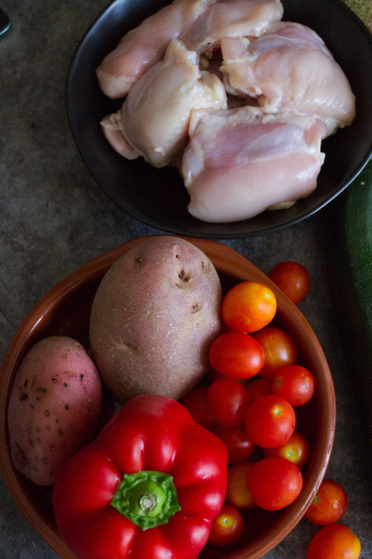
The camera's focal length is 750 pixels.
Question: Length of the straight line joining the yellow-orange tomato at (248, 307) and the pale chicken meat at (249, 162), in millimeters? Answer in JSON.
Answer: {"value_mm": 92}

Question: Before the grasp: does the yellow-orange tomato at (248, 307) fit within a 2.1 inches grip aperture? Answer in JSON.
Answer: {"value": true}

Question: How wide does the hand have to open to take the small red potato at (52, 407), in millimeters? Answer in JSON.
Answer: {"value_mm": 50}

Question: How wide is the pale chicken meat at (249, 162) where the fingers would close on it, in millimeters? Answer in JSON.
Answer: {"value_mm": 63}

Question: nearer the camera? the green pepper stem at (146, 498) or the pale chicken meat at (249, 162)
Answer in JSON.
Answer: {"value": "green pepper stem"}

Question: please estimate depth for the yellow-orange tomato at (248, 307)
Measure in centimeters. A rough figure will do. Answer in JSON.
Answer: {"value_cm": 42}

